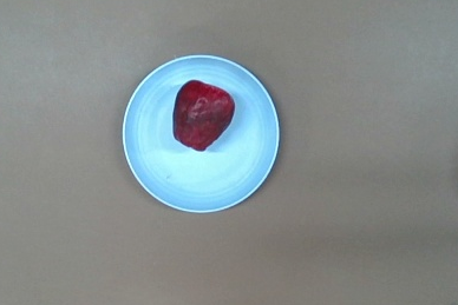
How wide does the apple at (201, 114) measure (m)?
I'd put it at 0.07 metres.

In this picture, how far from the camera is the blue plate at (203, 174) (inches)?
The blue plate at (203, 174) sits about 24 inches away.

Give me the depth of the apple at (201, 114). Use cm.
That's 53 centimetres.

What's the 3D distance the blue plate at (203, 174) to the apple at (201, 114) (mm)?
It's about 102 millimetres.

